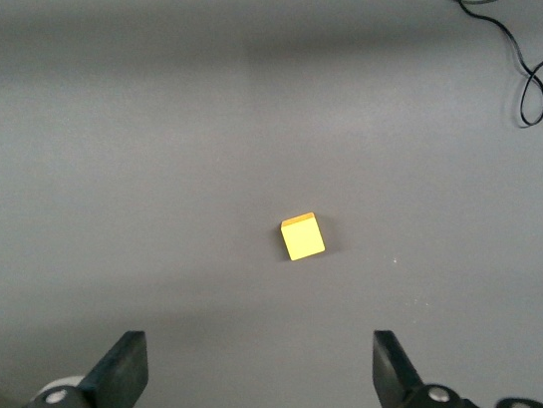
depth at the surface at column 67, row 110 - 58.2 cm
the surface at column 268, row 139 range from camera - 57.6 cm
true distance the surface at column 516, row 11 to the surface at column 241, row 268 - 54.8 cm
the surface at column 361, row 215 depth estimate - 58.4 cm
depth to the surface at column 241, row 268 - 60.1 cm
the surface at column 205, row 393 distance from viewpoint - 62.9 cm
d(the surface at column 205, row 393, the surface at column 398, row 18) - 65.1 cm
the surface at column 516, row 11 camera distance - 54.1 cm
